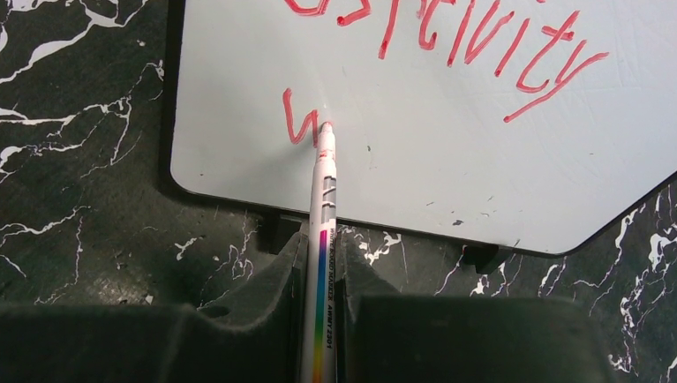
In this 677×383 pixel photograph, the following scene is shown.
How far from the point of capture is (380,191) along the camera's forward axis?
0.726ft

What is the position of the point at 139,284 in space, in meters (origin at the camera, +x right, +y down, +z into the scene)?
(-0.114, 0.054, 0.219)

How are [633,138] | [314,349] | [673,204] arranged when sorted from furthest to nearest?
1. [673,204]
2. [633,138]
3. [314,349]

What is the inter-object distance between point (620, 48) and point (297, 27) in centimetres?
14.3

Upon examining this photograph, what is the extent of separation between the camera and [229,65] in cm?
15.9

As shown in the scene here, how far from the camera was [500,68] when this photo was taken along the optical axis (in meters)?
0.171

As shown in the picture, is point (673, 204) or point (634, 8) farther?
point (673, 204)

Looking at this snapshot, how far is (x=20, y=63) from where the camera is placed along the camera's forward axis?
20.7 centimetres

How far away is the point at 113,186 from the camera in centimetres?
21.8

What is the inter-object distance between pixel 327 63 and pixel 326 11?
2.1cm

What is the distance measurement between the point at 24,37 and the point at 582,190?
1.103ft

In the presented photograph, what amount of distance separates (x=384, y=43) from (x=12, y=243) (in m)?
0.213

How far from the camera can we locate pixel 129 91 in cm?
22.5

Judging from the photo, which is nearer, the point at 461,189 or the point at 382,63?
the point at 382,63

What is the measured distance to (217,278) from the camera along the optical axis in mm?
234

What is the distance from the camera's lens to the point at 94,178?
0.705 ft

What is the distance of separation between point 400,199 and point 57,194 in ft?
0.627

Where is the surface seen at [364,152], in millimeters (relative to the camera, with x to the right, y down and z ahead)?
(13, -20, 200)

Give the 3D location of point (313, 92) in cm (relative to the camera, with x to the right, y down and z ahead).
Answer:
(-1.1, -4.4, 17.1)

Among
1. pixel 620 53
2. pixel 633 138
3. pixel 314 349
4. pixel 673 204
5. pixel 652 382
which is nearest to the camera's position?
pixel 314 349

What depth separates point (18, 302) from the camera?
19.8cm

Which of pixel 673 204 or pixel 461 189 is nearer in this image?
pixel 461 189

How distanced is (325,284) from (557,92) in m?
0.148
